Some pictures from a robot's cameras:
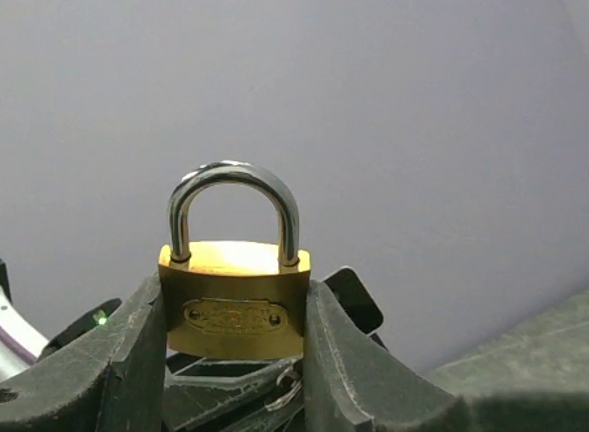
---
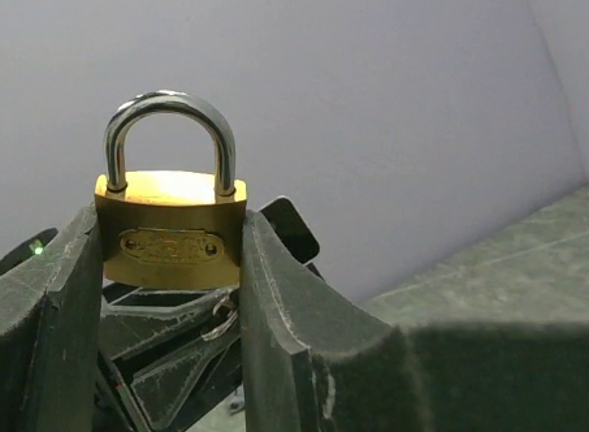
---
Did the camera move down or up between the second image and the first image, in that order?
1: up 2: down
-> 1
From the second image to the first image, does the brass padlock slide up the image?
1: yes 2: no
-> 2
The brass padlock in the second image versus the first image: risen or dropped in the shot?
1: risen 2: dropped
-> 1
